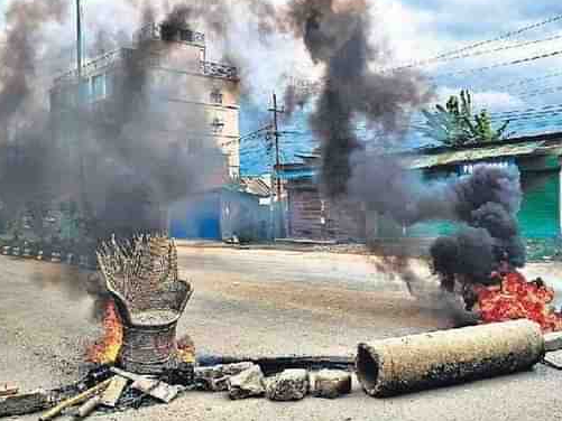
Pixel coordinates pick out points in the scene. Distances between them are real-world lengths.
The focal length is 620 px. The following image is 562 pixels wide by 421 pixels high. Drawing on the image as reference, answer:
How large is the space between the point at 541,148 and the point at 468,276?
50.0ft

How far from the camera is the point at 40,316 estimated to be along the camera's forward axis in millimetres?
10866

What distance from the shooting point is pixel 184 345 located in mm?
7319

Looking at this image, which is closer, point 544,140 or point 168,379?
point 168,379

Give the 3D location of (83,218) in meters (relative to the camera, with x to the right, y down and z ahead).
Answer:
(-3.62, 0.15, 11.43)

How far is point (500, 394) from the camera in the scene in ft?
20.0

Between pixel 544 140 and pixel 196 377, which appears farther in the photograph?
pixel 544 140

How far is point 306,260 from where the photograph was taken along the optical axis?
69.6ft

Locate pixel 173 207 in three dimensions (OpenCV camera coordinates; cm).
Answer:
(-194, -5, 1127)

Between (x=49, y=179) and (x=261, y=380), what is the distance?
8.79 meters

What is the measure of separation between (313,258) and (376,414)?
54.0ft

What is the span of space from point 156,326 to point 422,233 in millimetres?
11373

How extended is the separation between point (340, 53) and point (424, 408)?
23.9 feet

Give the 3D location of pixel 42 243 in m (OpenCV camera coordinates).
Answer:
(-7.97, 1.10, 20.79)

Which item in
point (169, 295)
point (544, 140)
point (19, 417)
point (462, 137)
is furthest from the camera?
point (462, 137)

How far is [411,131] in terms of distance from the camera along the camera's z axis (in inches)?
499

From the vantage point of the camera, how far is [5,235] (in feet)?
81.2

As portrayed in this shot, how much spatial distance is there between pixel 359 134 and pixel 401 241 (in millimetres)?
2693

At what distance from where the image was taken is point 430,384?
6168 millimetres

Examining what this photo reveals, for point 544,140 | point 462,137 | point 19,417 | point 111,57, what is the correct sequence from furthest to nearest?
point 462,137
point 544,140
point 111,57
point 19,417

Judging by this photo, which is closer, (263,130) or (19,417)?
(19,417)

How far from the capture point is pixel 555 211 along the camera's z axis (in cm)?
2294

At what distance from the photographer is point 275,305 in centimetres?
1157
